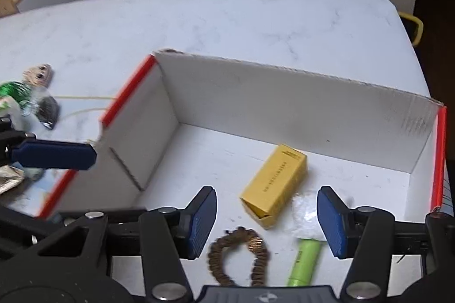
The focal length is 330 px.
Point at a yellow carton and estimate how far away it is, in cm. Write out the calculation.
Location: (275, 184)
Endpoints: (252, 217), (296, 150)
Size in the image = sqrt((296 - 252)^2 + (217 - 150)^2) = 80 px
True size: about 7.5 cm
Distance from the camera = focal length * true size / size in the image = 330 * 7.5 / 80 = 30.9 cm
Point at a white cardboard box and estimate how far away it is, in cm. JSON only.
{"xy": [297, 95], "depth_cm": 29.4}
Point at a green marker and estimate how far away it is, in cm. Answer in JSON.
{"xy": [304, 263], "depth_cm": 26.0}
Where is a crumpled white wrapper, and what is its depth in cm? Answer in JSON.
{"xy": [306, 214], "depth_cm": 28.7}
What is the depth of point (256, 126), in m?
0.347
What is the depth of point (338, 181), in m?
0.322
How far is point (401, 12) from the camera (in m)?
1.297
